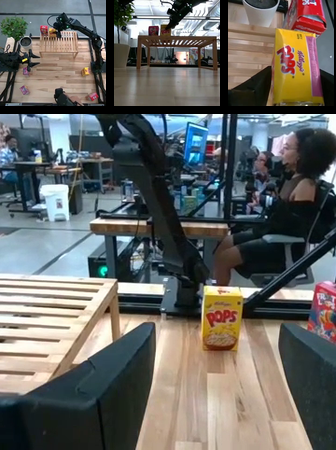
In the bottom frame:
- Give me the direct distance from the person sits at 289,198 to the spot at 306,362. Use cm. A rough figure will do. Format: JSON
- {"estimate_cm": 182}
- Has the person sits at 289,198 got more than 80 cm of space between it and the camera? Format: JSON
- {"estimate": true}
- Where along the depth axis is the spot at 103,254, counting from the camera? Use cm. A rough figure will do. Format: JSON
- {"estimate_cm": 222}
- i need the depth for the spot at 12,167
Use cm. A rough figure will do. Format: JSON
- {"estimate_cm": 490}
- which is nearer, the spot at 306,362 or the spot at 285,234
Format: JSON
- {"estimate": "spot at 306,362"}
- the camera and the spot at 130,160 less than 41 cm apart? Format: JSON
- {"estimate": false}
